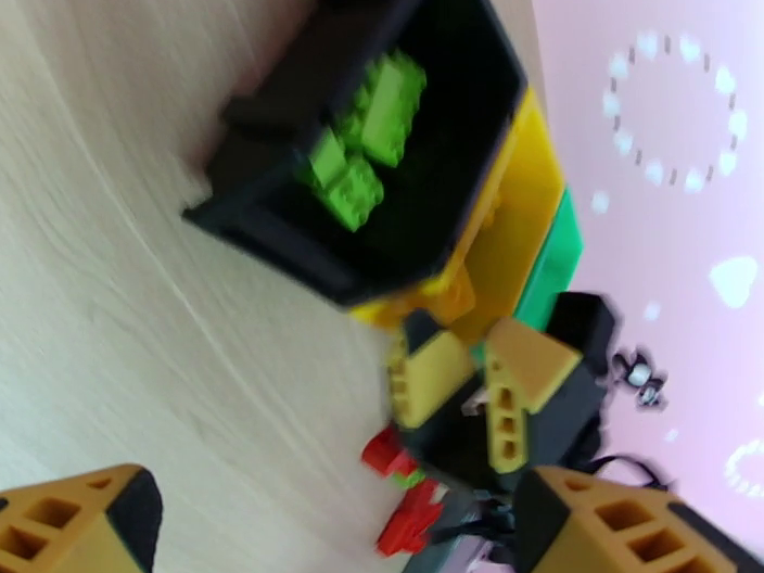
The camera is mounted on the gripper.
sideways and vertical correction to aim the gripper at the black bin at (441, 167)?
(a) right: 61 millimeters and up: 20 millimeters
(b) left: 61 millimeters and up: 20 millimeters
a
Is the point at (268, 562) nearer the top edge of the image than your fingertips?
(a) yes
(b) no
b
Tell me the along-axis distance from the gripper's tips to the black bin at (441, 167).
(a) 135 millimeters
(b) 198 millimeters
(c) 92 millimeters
b
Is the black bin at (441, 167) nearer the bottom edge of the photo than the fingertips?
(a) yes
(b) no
b
